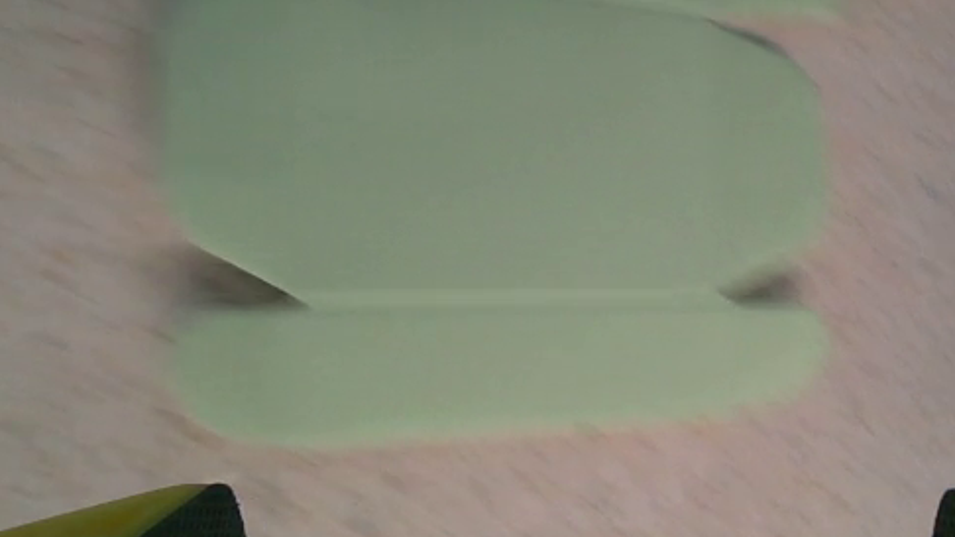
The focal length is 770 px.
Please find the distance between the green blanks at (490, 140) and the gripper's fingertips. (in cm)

Roughly 16.8cm

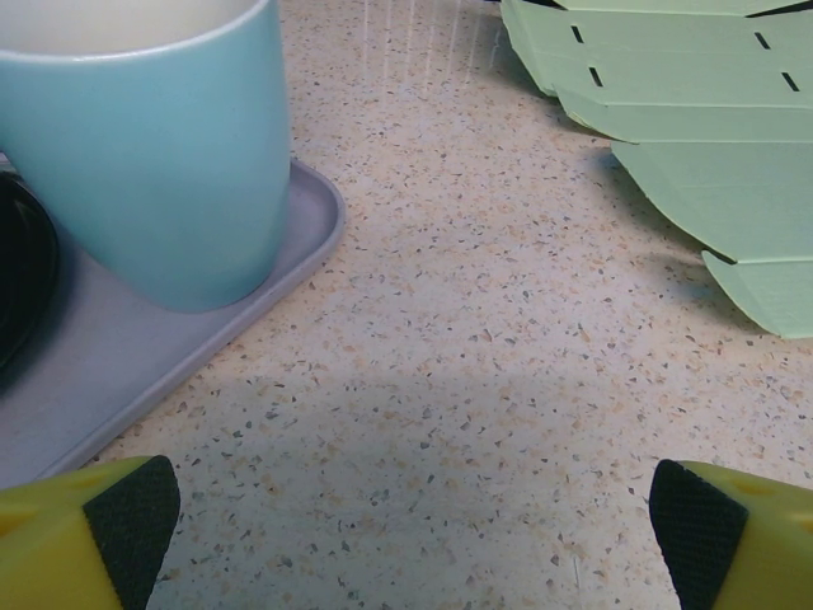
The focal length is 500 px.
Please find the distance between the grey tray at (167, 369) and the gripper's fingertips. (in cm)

Roughly 11.5cm

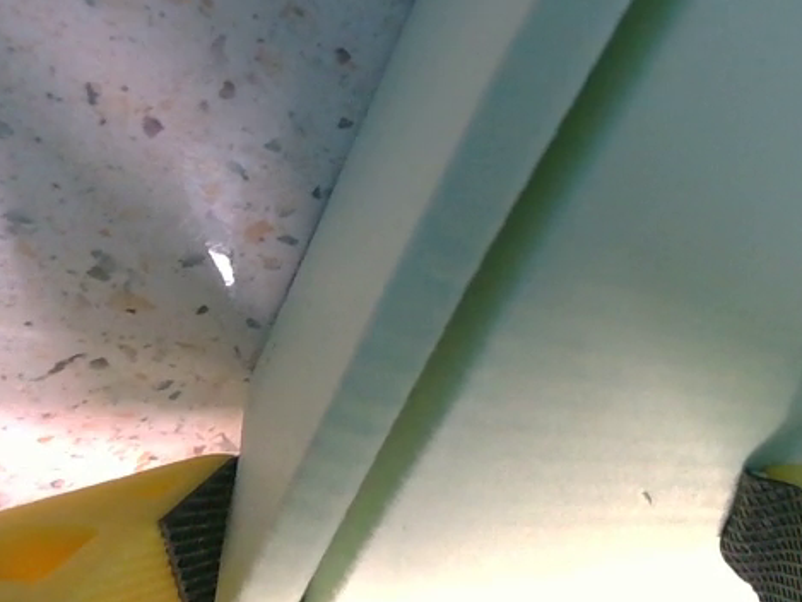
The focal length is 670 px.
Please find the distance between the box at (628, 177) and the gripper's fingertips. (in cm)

Roughly 5.2cm

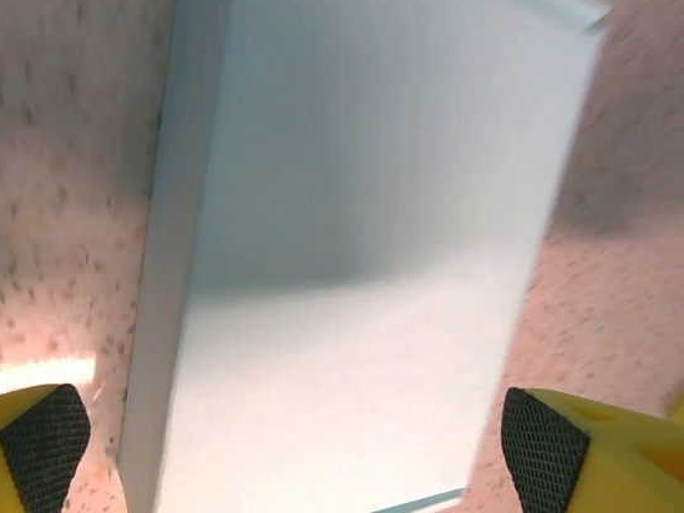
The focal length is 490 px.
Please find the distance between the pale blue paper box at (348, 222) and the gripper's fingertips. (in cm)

Roughly 4.1cm

